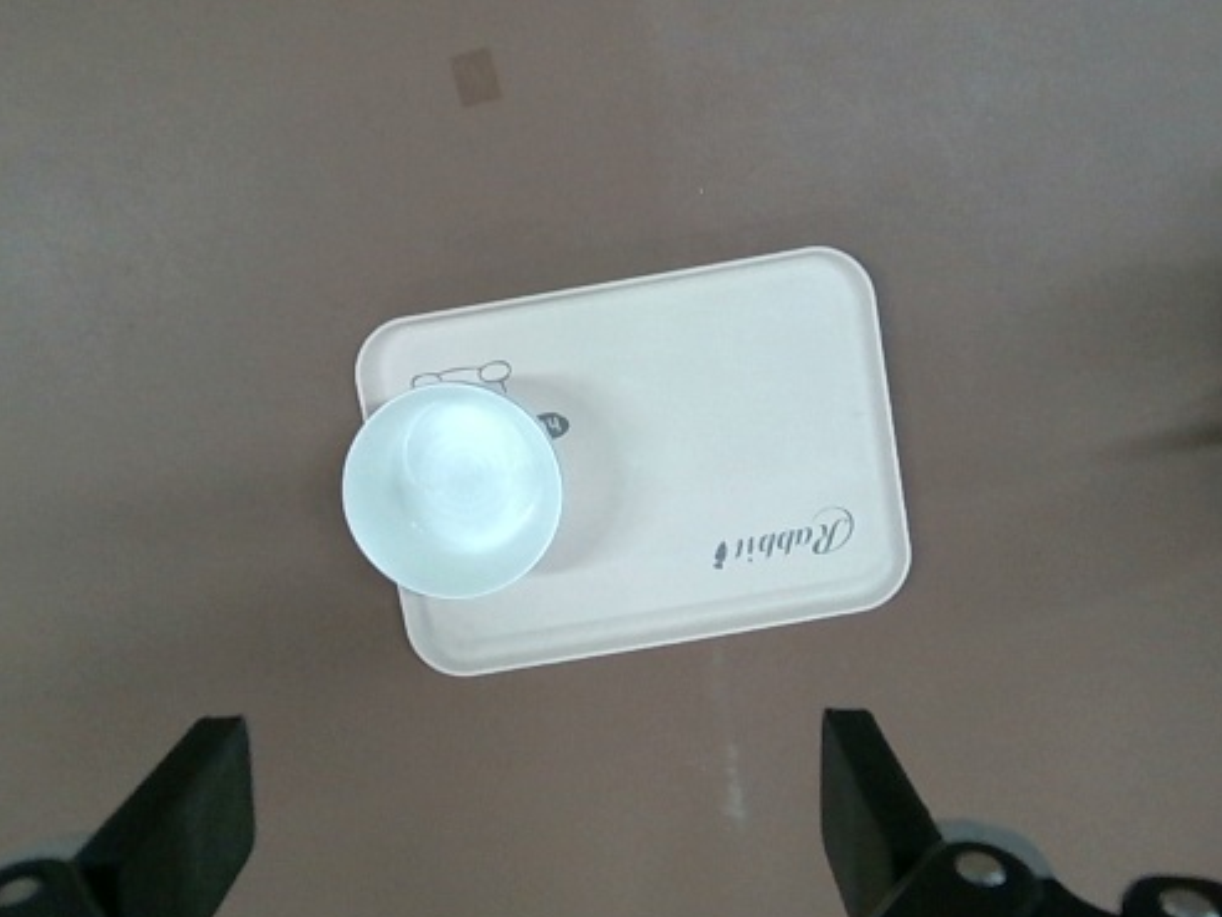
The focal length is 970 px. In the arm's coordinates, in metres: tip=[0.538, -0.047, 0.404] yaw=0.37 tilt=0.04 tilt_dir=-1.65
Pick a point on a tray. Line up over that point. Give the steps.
Tray: at (768, 383)
Where the gripper would land: (597, 384)
Error right in the picture ≈ 0.101 m
Error up in the picture ≈ -0.002 m
Picture right, in the arm's axes = (cos(yaw), sin(yaw)) = (cos(0.37), sin(0.37)) = (0.932, 0.362)
Picture up, in the arm's axes = (-sin(yaw), cos(yaw)) = (-0.362, 0.932)
Move = error right × picture right + error up × picture up = 0.101 × (0.932, 0.362) + (-0.002) × (-0.362, 0.932) = (0.095, 0.035) m
New position = tip + move = (0.538, -0.047) + (0.095, 0.035) = (0.633, -0.012) m
Length of the move = √(0.095² + 0.035²) = 0.101 m
Lined up before the move (within 0.02 m)? 0.101 ≥ 0.02, so no
